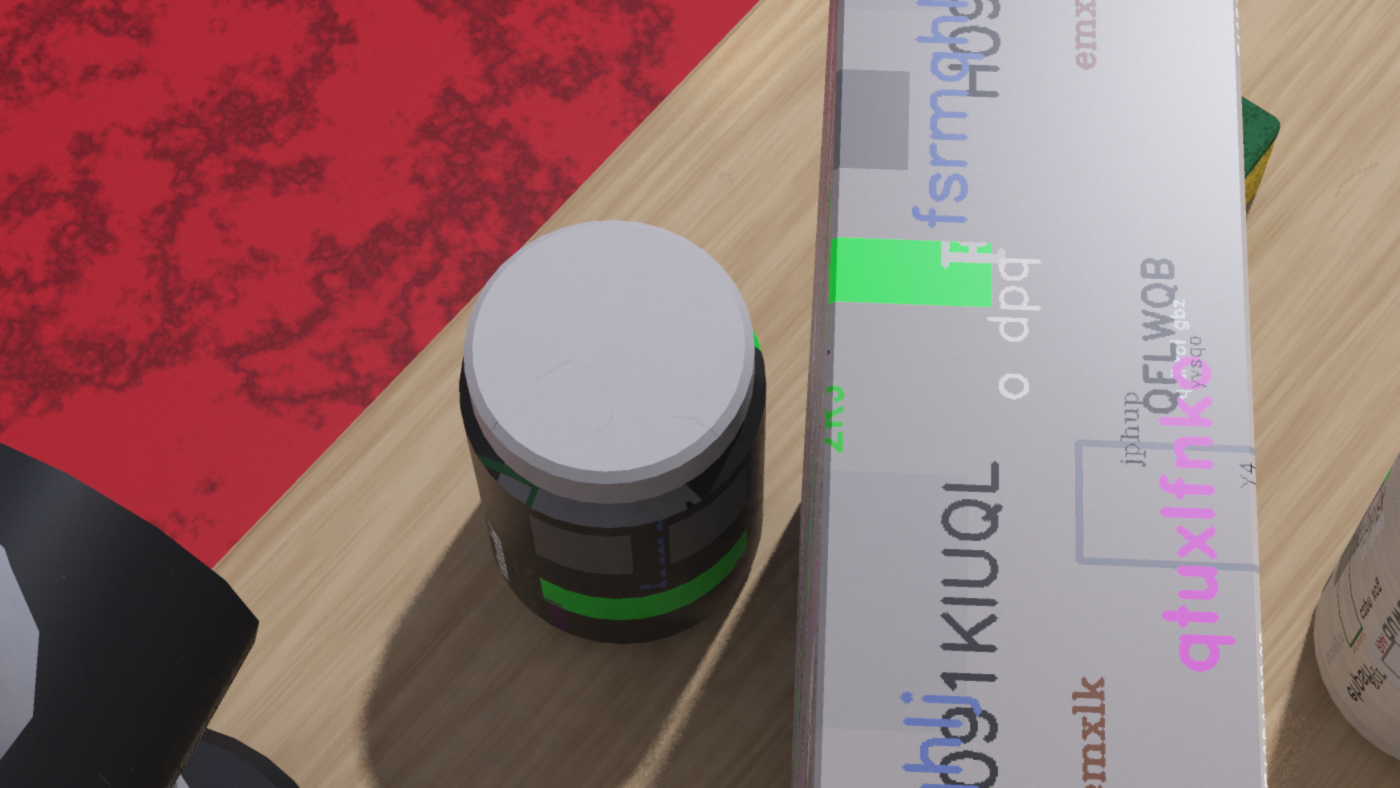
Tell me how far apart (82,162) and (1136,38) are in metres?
1.11

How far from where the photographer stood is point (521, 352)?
578 mm

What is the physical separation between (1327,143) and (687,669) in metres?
0.22

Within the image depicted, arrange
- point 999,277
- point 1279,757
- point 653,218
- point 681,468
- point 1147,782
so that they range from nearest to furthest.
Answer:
point 1147,782, point 999,277, point 681,468, point 1279,757, point 653,218

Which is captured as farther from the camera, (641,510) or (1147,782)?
(641,510)

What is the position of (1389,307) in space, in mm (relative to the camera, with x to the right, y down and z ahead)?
(173, -22, 692)

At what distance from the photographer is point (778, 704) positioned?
65.2cm

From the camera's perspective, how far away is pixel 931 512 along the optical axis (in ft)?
1.09

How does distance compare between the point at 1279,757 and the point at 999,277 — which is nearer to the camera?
the point at 999,277

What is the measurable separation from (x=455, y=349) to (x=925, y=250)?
35.6 cm

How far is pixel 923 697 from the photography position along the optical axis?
0.32 m

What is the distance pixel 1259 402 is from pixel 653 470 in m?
0.19

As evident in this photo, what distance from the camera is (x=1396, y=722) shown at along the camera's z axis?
2.039 feet

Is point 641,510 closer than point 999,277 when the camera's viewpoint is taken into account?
No

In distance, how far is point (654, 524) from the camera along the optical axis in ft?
1.92

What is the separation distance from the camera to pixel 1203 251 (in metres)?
0.34

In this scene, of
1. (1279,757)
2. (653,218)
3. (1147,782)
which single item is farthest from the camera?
(653,218)

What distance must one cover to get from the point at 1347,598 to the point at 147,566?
288 mm

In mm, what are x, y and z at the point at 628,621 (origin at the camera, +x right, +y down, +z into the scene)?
(-17, 53, 638)

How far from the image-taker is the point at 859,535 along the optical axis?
33.0 cm

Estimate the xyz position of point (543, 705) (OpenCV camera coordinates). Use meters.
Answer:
(-0.037, 0.074, 0.652)

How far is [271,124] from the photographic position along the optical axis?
4.625 ft

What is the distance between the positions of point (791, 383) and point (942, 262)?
341 millimetres
